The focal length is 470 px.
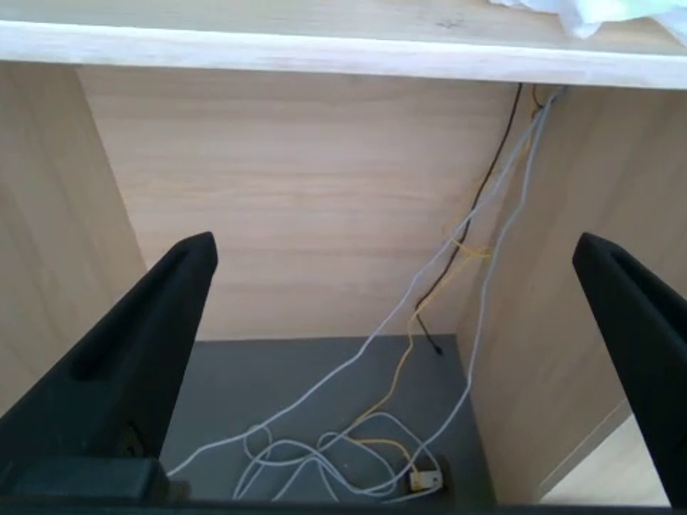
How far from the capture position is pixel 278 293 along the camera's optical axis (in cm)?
111.5

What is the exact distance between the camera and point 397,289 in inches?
44.19

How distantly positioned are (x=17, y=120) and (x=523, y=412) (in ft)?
2.96

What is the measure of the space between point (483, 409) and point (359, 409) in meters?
0.28

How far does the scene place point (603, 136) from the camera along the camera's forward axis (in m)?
0.65

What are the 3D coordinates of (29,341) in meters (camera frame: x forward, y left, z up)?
(0.613, 0.386, -0.104)

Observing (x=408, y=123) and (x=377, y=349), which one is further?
(x=377, y=349)

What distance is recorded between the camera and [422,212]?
96.5cm

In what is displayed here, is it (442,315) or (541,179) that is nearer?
(541,179)

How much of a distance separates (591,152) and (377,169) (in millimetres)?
362

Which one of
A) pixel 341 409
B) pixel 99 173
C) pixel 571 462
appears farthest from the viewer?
pixel 341 409

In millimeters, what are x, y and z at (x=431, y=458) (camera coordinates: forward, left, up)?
(1041, -195, -444)

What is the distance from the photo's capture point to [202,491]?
39.32 inches

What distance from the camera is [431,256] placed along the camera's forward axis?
1.05 metres

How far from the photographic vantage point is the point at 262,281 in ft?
3.54

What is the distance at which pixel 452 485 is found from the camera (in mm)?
1009

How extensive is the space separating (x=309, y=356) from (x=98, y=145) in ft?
2.17

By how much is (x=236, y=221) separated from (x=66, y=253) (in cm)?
32.2

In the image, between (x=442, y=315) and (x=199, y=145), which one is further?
(x=442, y=315)

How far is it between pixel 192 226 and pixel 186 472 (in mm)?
514

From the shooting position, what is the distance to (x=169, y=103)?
0.79m

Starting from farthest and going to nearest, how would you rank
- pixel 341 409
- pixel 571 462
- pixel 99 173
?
pixel 341 409 → pixel 99 173 → pixel 571 462

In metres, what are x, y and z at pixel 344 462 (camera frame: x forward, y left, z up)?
(1.033, -0.003, -0.447)
